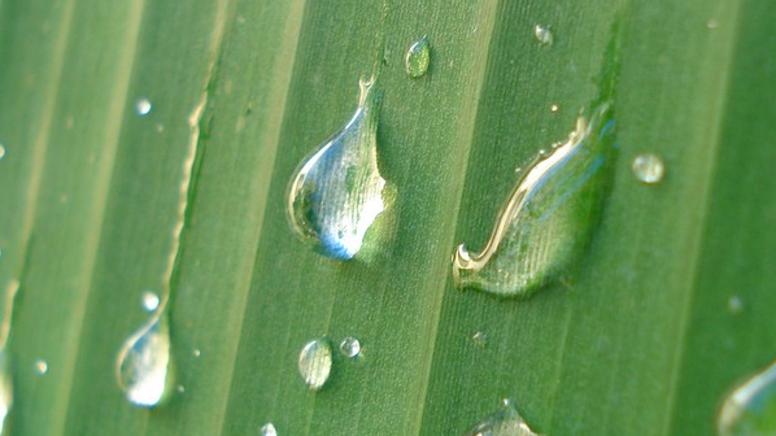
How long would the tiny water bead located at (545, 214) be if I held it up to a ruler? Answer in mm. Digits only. 12
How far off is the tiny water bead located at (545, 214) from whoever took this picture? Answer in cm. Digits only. 6.2
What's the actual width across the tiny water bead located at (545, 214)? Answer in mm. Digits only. 5
